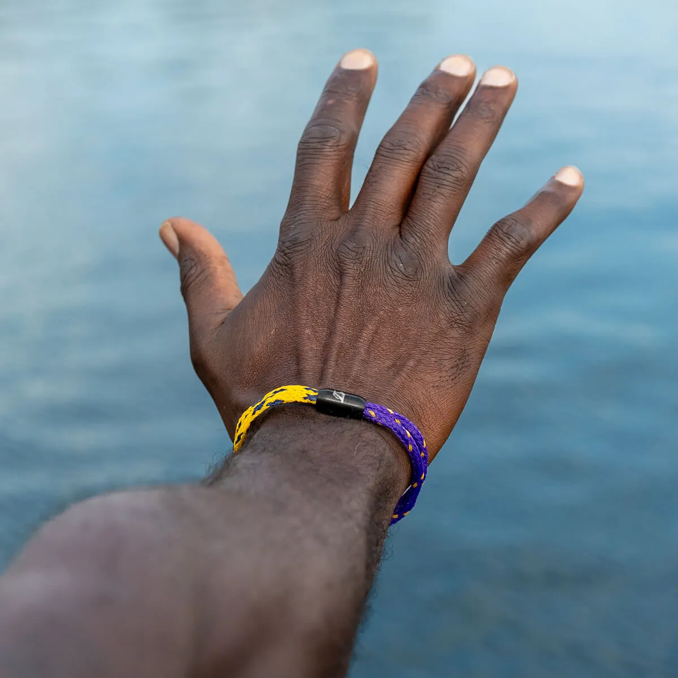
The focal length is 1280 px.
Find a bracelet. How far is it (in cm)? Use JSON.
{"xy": [351, 411], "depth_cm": 50.2}
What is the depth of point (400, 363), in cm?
54.9
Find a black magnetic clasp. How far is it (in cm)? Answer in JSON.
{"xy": [339, 403], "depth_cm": 50.2}
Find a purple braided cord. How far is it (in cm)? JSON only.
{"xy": [411, 448], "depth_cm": 50.6}
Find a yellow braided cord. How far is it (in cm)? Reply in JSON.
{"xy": [270, 403], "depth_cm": 50.9}
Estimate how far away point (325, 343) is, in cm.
55.4
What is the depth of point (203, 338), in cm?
59.2
